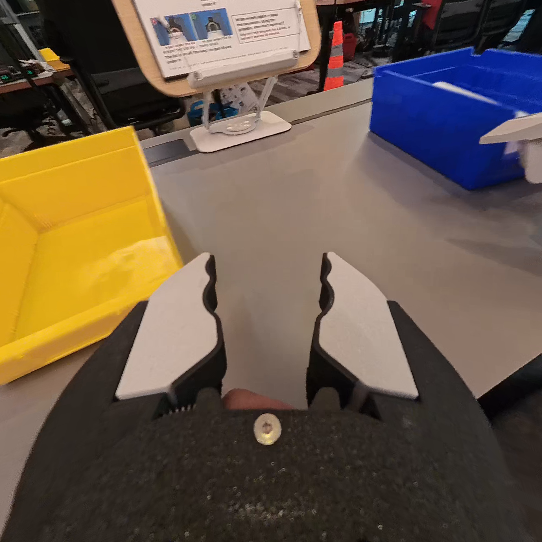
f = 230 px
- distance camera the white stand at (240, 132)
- 53.6 centimetres
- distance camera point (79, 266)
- 30.6 centimetres
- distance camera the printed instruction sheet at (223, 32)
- 38.8 centimetres
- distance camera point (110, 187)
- 37.5 centimetres
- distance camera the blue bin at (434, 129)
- 34.7 centimetres
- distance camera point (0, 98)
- 161.3 centimetres
